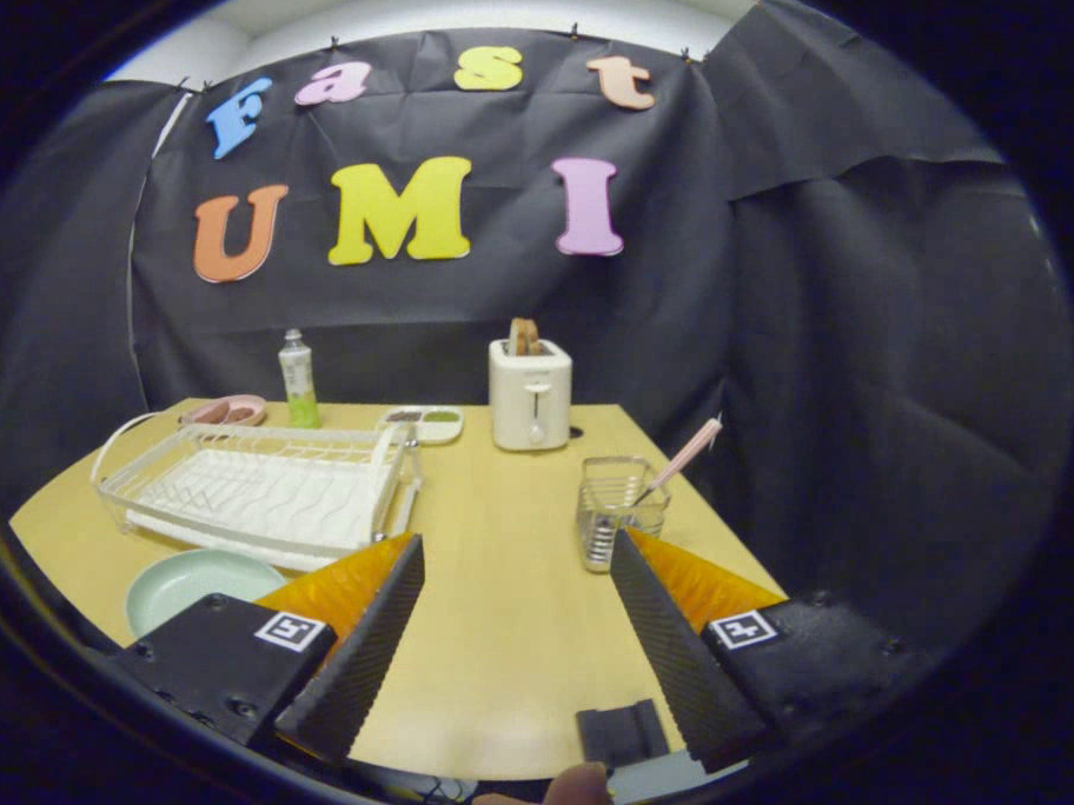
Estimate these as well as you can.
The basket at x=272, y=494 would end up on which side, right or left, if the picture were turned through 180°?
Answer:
right
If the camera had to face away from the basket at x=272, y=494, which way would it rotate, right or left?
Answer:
right
